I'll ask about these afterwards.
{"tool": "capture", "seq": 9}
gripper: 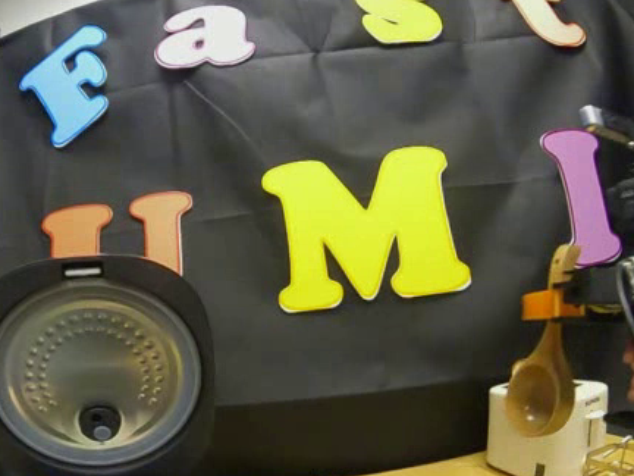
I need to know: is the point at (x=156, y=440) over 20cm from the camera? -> yes
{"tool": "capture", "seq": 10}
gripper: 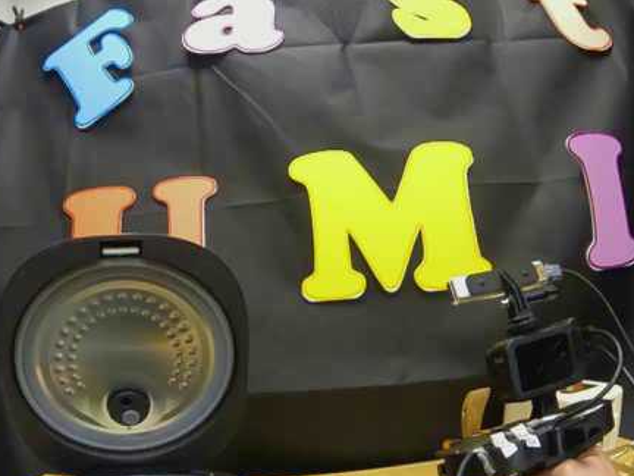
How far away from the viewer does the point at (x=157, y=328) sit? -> 35.6cm
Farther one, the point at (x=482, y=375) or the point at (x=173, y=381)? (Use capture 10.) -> the point at (x=482, y=375)
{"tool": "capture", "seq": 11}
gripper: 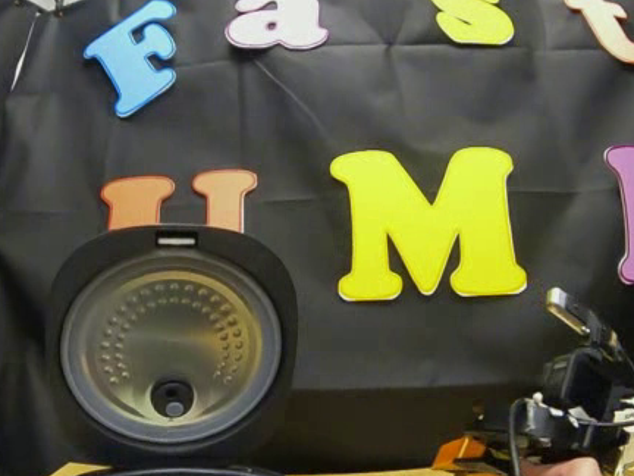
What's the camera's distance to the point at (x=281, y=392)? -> 39.1cm
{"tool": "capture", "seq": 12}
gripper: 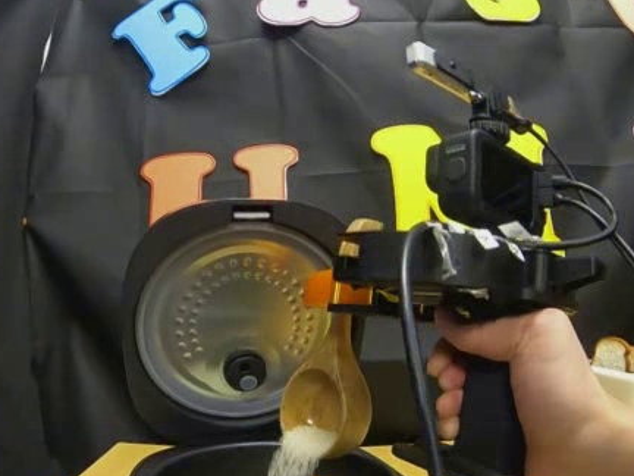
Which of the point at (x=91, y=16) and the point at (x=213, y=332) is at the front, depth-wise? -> the point at (x=213, y=332)
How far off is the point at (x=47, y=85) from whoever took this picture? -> 92.7cm
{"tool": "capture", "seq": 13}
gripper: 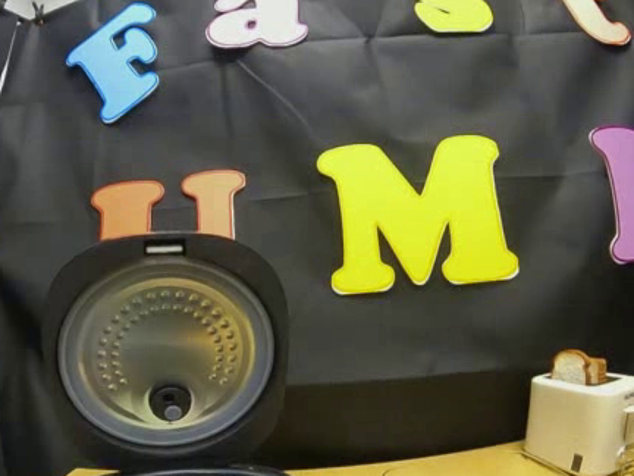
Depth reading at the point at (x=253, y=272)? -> 36.7cm
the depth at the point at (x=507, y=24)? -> 82.4cm
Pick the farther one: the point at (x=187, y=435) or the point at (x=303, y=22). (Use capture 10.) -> the point at (x=303, y=22)
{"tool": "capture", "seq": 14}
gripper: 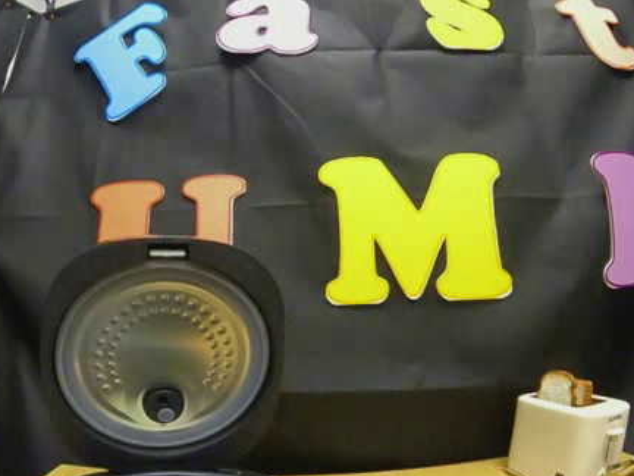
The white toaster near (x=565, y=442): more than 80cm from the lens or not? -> no
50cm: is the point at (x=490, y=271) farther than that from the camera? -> yes
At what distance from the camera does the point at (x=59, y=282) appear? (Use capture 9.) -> 31.4cm
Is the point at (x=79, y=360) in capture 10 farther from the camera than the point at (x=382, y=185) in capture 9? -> no
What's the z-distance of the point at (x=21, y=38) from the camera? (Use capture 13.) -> 96.4cm
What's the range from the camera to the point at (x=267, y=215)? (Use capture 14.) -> 82.2cm
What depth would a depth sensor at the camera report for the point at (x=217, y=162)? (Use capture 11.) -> 85.6cm
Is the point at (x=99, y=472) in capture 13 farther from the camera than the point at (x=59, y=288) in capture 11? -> yes
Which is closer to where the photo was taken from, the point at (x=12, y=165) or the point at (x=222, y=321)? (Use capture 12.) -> the point at (x=222, y=321)
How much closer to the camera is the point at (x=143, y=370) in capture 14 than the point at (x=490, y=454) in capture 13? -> 33.5cm
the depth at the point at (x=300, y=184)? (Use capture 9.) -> 79.9cm
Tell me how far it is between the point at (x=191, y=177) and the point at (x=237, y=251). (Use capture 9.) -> 18.8cm
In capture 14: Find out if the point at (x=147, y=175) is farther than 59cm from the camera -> yes
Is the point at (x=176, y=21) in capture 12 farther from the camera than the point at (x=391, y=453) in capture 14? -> yes
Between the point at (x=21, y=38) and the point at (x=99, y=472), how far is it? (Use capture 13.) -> 122.2cm
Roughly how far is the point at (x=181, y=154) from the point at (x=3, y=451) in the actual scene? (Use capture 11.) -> 78.1cm
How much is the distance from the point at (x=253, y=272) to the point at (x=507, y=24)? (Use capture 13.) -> 85.3cm
